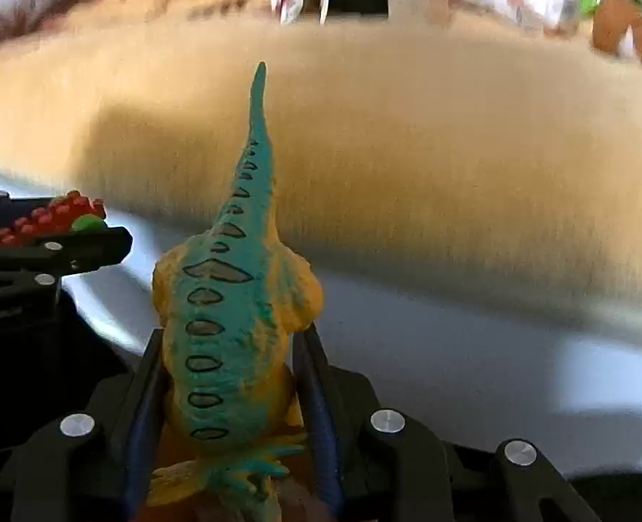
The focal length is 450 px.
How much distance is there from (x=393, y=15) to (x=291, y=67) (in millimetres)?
132

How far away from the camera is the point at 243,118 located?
7.65 inches

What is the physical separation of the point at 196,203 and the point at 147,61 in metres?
0.120

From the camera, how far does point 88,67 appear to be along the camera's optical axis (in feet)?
0.879

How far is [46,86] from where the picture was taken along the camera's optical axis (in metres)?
0.261

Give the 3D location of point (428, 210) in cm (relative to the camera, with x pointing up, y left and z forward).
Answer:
(1.9, -4.2, 16.8)

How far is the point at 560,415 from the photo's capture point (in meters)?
0.294

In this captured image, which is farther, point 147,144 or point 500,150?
point 147,144

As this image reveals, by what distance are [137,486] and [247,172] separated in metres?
0.079

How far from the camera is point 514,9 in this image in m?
0.280

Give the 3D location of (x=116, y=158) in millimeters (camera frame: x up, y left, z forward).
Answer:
(55, 109, 218)

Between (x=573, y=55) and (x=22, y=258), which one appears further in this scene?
(x=573, y=55)

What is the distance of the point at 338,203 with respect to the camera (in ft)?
0.593

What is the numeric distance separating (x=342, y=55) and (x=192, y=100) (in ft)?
0.266

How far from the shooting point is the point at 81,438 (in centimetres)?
6.5

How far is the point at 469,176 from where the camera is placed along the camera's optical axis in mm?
162

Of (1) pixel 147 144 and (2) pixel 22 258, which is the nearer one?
(2) pixel 22 258

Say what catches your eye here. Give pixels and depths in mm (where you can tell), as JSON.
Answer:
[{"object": "red car", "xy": [46, 222], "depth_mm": 172}, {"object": "brown roll", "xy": [618, 30]}]
